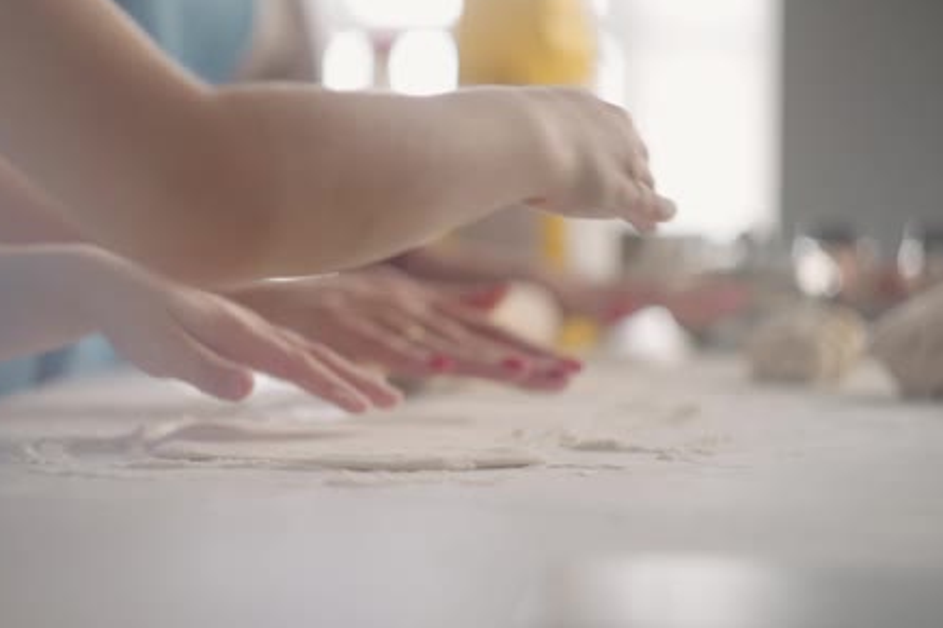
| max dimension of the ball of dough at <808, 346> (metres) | 0.09 |
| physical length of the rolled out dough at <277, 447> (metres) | 0.27 |
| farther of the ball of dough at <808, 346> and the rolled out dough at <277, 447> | ball of dough |
